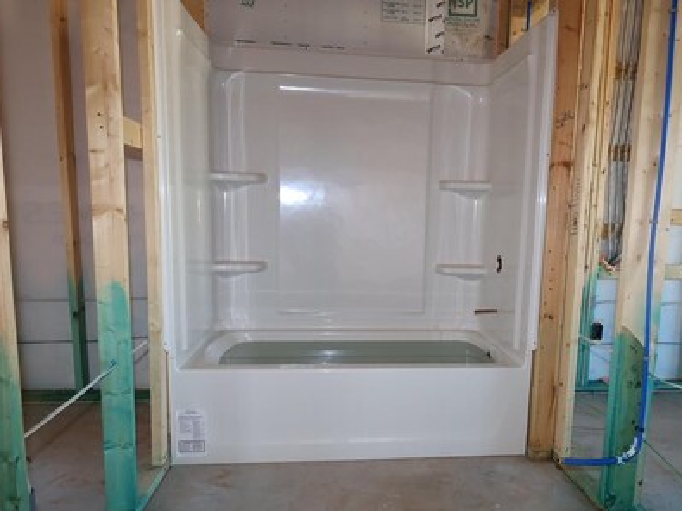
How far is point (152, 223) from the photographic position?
2006 millimetres

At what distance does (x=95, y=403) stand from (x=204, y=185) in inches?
53.9

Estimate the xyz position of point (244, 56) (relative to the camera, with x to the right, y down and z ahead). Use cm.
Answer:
(-48, -101, 276)

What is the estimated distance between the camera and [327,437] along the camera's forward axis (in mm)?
2178

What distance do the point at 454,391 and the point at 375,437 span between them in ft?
1.31

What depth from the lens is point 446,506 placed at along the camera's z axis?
5.93ft

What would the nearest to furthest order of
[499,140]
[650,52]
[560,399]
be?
[650,52] → [560,399] → [499,140]

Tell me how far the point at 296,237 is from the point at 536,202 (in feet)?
4.47

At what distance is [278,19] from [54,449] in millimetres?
2341

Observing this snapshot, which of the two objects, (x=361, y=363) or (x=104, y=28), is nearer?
(x=104, y=28)

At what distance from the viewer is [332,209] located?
2.95 meters

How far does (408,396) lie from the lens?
7.09ft

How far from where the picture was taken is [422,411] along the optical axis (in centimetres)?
217

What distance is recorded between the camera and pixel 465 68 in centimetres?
280

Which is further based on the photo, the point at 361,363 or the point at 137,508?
the point at 361,363

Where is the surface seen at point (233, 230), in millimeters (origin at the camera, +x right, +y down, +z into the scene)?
(-576, -131, 2931)

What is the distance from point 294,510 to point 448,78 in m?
2.25

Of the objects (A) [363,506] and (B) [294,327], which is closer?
(A) [363,506]

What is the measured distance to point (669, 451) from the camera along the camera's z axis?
218 cm

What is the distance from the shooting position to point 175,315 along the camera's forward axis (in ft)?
7.08

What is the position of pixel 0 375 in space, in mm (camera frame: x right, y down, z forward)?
(-682, 247, 1110)

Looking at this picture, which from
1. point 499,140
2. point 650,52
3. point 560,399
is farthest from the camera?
point 499,140

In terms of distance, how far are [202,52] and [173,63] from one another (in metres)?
0.49
